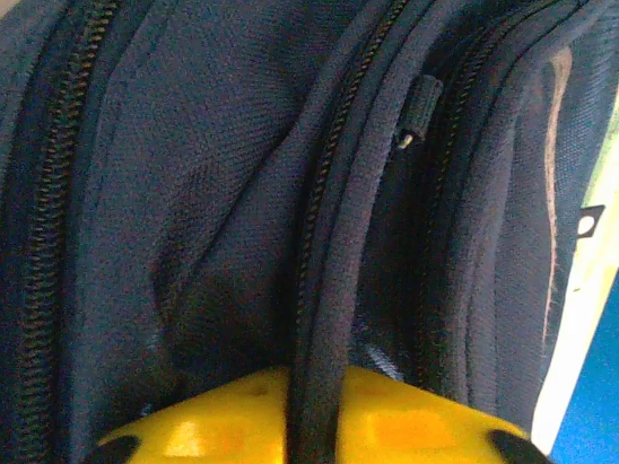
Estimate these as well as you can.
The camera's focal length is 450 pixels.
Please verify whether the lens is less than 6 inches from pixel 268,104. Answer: yes
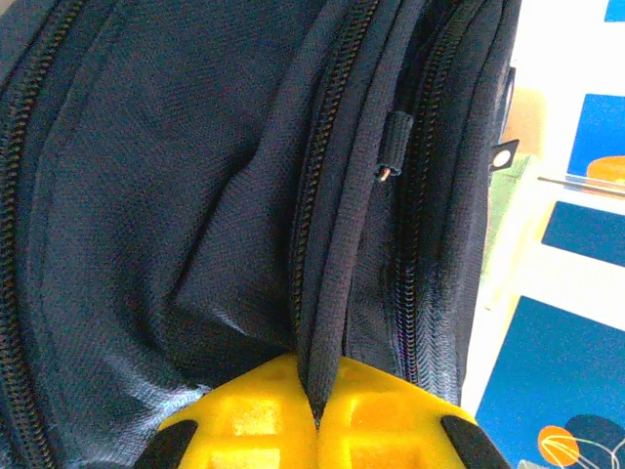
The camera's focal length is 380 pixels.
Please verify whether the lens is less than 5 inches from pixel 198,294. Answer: yes
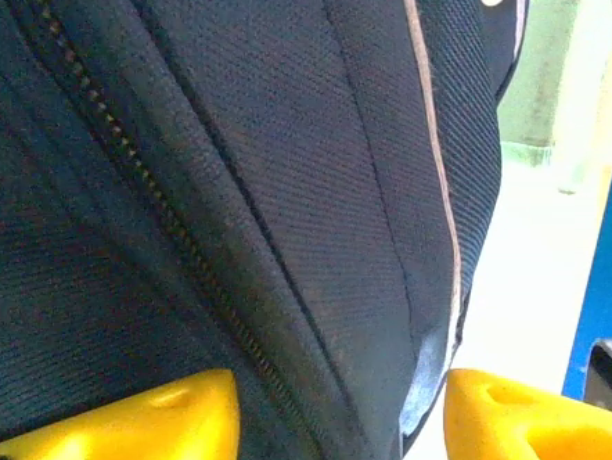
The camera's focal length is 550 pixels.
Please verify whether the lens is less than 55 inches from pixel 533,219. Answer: yes
